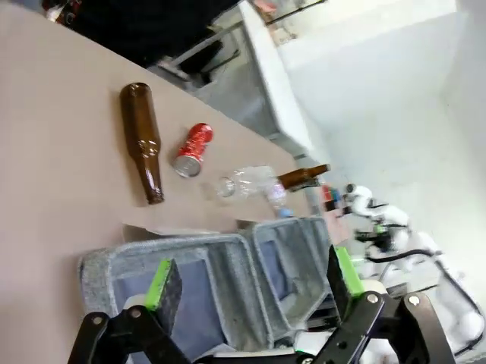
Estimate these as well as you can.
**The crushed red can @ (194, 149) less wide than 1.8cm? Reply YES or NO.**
NO.

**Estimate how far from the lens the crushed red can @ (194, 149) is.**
The depth is 49.4cm.

